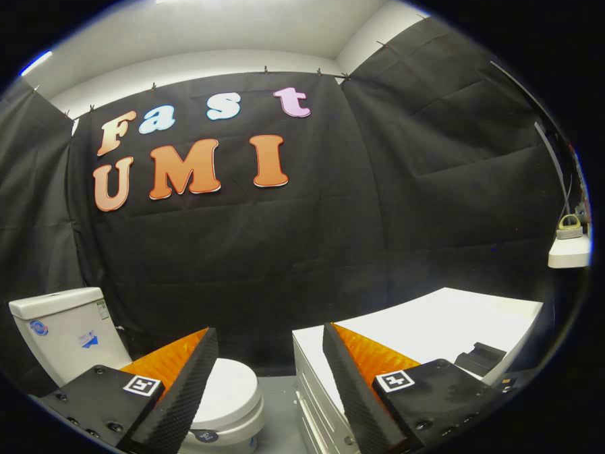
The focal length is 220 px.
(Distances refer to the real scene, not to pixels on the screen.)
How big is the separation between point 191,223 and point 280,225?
17.34 inches

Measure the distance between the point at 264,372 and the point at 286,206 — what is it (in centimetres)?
111.1

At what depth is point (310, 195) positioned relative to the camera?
1081 millimetres

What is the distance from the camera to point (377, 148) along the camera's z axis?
46.82 inches

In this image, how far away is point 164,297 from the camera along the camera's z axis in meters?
0.921

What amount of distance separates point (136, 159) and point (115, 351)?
3.715ft

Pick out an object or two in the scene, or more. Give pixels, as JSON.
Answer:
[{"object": "white tank", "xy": [65, 326]}, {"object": "toilet lid", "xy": [234, 390]}, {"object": "white cabinet", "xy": [425, 326]}, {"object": "floor", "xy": [278, 421]}]

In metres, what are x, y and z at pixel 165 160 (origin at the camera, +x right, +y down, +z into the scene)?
(-0.713, -0.426, 0.941)

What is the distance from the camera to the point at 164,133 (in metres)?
0.949

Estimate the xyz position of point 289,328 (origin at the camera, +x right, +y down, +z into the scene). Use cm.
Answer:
(-5.2, 61.5, 103.9)

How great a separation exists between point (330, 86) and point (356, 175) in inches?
31.35

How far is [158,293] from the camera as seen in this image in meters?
0.917

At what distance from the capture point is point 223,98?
102.8 centimetres

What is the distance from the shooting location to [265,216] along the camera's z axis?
1.034 meters

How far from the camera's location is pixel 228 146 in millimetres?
1022
